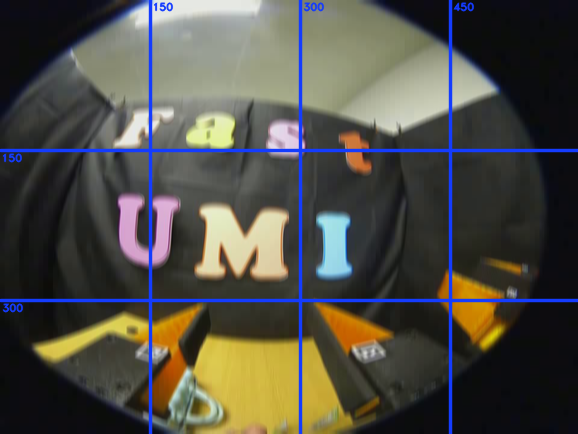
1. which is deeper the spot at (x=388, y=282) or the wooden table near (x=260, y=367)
It's the spot at (x=388, y=282).
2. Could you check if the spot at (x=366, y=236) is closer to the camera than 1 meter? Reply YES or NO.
YES.
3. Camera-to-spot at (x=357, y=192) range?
0.796 meters from the camera.
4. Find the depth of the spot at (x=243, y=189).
That's 0.680 meters.
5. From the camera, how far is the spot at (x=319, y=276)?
I'd say 0.693 meters.
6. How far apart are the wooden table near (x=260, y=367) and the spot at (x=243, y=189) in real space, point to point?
approx 0.713 meters
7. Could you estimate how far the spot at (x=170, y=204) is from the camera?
0.594 meters or so.
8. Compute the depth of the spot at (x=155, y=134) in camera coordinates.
It's about 0.623 meters away.
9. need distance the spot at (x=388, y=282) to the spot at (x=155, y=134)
~1.290 meters
